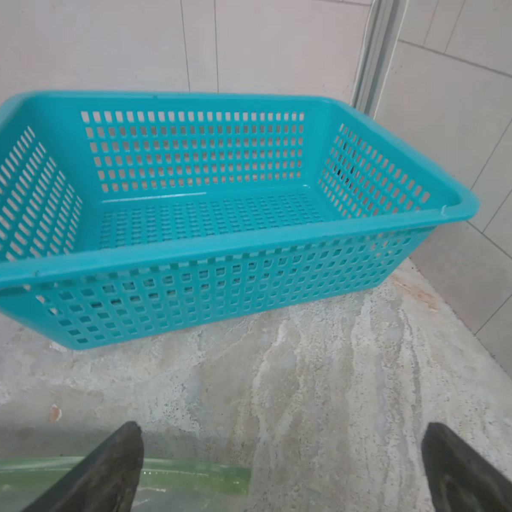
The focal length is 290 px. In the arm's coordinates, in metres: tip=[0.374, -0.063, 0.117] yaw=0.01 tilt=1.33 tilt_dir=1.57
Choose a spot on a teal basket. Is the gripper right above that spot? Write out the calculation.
Teal basket: at (195, 248)
Where the gripper would land: below the image
Error right in the image ≈ -0.048 m
Error up in the image ≈ 0.082 m
Image right, in the arm's axes = (cos(yaw), sin(yaw)) = (cos(0.01), sin(0.01)) = (1.000, 0.010)
Image up, in the arm's axes = (-sin(yaw), cos(yaw)) = (-0.010, 1.000)
Move = error right · image right + error up · image up = -0.048 · (1.000, 0.010) + 0.082 · (-0.010, 1.000) = (-0.049, 0.082) m
New position = tip + move = (0.374, -0.063) + (-0.049, 0.082) = (0.325, 0.019) m
Distance to move = √((-0.049)² + 0.082²) = 0.096 m
Lined up (within 0.02 m)? 0.096 ≥ 0.02, so no
